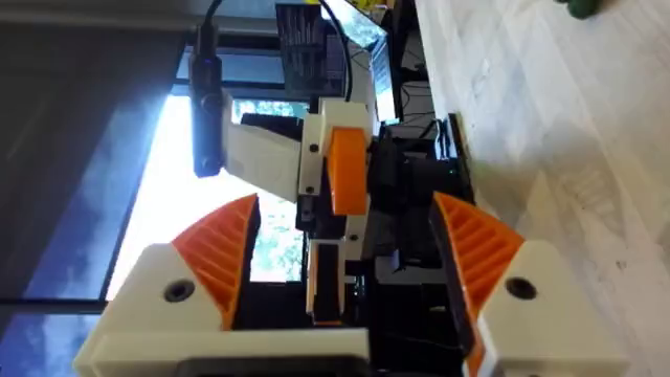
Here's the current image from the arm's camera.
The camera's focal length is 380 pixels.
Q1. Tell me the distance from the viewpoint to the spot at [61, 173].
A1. About 265.0 cm from the camera.

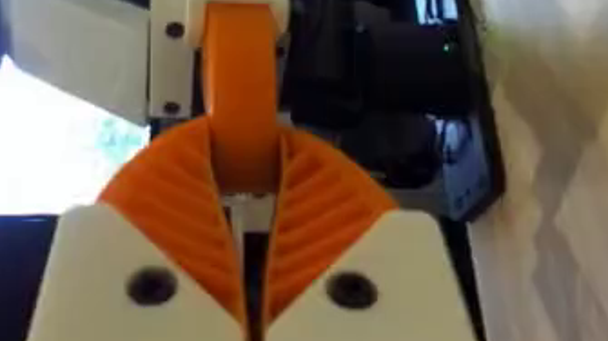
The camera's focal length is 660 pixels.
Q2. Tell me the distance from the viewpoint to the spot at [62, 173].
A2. About 243.0 cm from the camera.

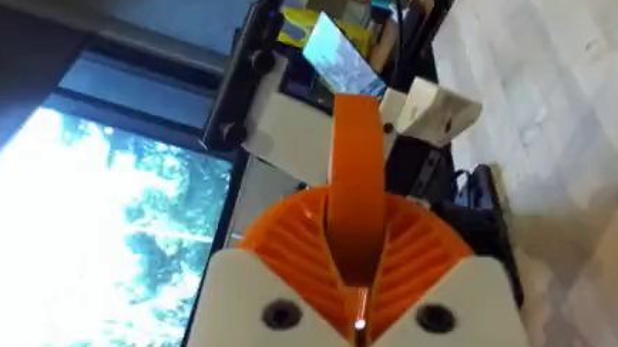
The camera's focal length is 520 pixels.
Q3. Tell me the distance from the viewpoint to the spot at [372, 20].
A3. About 222.6 cm from the camera.

